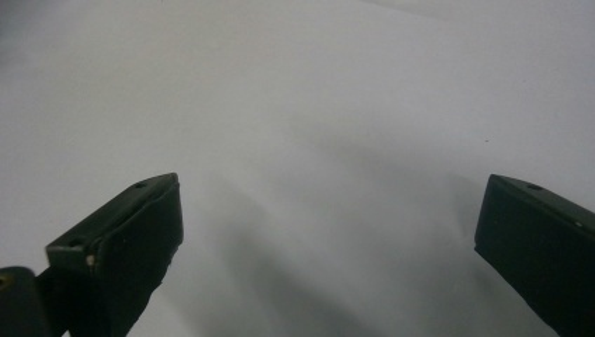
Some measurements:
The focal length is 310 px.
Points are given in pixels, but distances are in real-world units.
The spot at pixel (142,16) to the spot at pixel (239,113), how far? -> ~14.9 centimetres
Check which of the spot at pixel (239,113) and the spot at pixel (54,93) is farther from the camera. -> the spot at pixel (54,93)
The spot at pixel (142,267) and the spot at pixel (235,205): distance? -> I get 6.6 centimetres.
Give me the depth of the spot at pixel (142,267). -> Maybe 6.7 centimetres.
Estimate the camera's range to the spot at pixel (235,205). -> It's about 13.3 centimetres away.
